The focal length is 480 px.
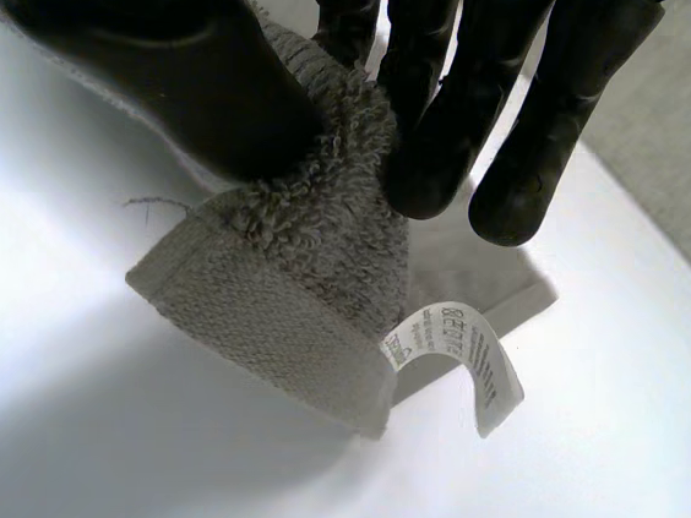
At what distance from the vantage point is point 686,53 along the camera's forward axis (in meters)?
0.526

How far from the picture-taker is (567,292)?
1.391 ft

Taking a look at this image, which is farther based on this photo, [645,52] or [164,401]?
[645,52]

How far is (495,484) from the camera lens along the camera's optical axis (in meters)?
0.288

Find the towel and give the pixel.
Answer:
(300,289)

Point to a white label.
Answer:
(464, 354)

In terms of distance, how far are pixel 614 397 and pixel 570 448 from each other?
0.079 metres

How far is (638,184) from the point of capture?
23.83 inches

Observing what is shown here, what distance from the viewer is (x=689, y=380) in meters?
0.443

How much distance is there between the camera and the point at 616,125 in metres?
0.597

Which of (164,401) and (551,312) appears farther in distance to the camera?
(551,312)

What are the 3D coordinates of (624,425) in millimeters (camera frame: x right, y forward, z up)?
(211, 361, -126)

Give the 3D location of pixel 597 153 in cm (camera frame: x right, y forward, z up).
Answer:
(33.3, 62.4, 13.9)

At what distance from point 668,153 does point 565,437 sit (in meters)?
0.428

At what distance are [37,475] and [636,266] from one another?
21.69 inches

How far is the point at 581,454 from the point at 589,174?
383 mm

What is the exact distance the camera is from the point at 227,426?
0.756 feet

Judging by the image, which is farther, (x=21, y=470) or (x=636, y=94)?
(x=636, y=94)

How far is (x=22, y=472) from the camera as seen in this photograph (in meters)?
0.191
